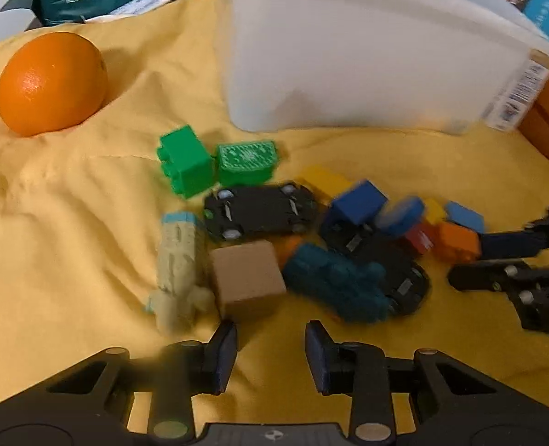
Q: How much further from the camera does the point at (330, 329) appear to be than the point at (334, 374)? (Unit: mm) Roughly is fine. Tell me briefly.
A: That's about 74 mm.
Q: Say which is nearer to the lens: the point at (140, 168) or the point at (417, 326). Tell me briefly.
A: the point at (417, 326)
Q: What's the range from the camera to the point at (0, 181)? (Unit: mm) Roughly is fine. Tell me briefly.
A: The camera is 178 mm from the point at (0, 181).
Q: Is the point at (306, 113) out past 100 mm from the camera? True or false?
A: true
